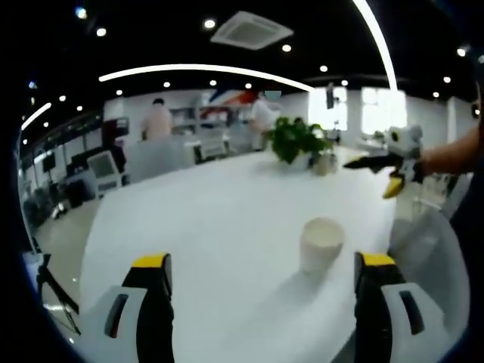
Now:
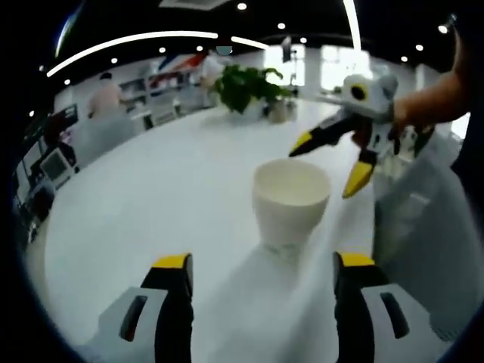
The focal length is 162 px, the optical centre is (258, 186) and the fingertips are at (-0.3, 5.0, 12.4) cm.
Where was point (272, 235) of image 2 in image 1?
[308, 263]
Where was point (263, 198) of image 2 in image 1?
[305, 237]
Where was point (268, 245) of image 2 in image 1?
[304, 270]
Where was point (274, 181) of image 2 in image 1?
[314, 230]
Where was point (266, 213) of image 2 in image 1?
[305, 247]
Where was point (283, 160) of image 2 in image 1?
[321, 217]
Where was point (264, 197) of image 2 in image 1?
[305, 237]
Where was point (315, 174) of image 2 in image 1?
[338, 228]
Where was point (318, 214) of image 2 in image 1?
[337, 252]
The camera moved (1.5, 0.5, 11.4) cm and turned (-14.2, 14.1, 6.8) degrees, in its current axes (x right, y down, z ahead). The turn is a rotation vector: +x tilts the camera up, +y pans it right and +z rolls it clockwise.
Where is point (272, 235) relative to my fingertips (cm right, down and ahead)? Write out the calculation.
In image 1: (308, 263)
Lens distortion: too large to triangulate
Depth ≈ 15.6 cm
Right of the camera ≈ 1.4 cm
Down from the camera ≈ 4.9 cm
From the fingertips = (right, down, depth) - fingertips = (1.4, 4.9, 15.6) - (-0.3, 5.0, 12.4) = (1.7, -0.1, 3.2) cm
Between the fingers? no
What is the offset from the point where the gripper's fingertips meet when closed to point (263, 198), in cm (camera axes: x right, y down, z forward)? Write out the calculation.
In image 1: (305, 237)
Lens distortion: small
With the camera's turn undone = (305, 237) rotated by (14.2, -14.1, -6.8) degrees = (266, 191)
Parallax in y = 191 - 198 = -7 px, too small to triangulate
Depth ≈ 13.3 cm
Right of the camera = (x - centre x) · depth / focal length = (263 - 258) · 13.3 / 162 = 0.4 cm
Down from the camera = (y - centre y) · depth / focal length = (198 - 186) · 13.3 / 162 = 1.0 cm
From the fingertips = (right, down, depth) - fingertips = (0.4, 1.0, 13.3) - (-0.3, 5.0, 12.4) = (0.7, -4.0, 0.9) cm
Between the fingers? no
